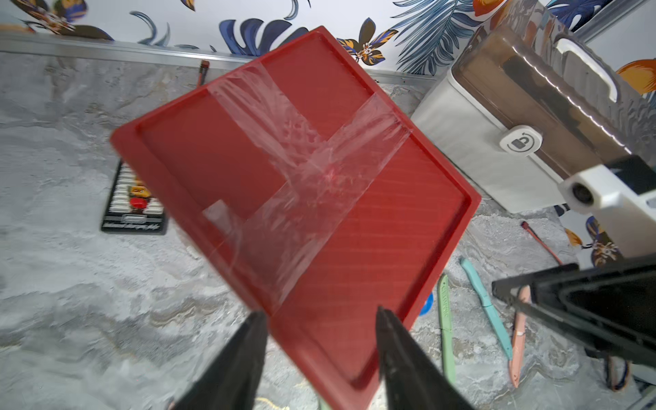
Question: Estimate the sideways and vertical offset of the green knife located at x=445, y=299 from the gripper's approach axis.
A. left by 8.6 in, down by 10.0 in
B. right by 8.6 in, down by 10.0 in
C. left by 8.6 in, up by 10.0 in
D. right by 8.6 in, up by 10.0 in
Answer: B.

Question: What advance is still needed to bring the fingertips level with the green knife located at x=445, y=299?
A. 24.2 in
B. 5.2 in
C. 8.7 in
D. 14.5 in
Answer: C.

